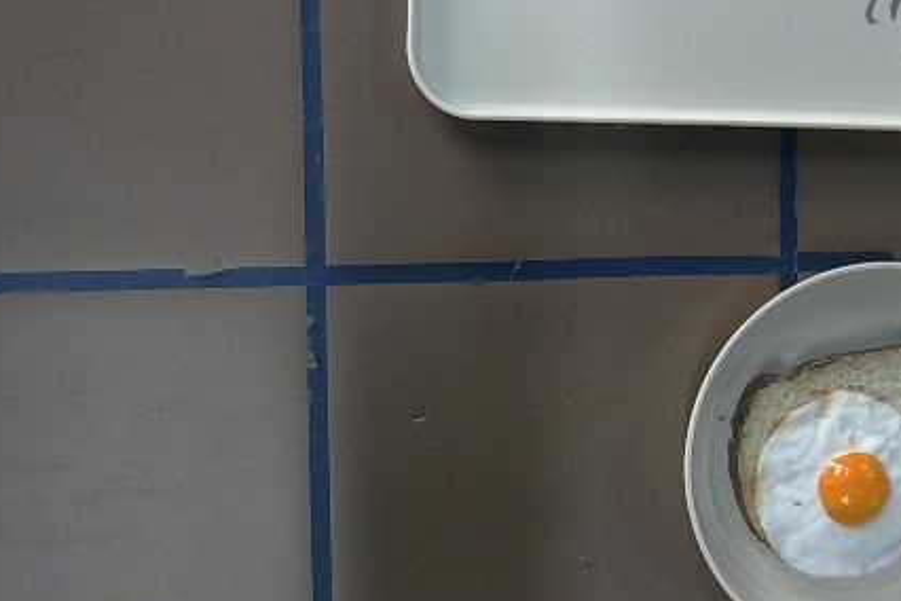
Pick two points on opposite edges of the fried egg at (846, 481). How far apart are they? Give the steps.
Real span ≈ 9.2 cm
Edge pixels: (791, 565), (895, 408)
Span in pixels = sqrt((895 - 791)^2 + (565 - 408)^2) = 188 px
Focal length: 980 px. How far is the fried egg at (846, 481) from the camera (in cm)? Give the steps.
Depth = focal length * real span / span in pixels = 980 * 9.2 / 188 = 48.0 cm
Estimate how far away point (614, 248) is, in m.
0.492
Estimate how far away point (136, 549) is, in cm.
48.7
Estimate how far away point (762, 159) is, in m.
0.494
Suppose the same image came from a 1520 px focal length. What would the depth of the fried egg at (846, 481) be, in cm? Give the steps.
Depth = focal length * real span / span in pixels = 1520 * 9.2 / 188 = 74.4 cm
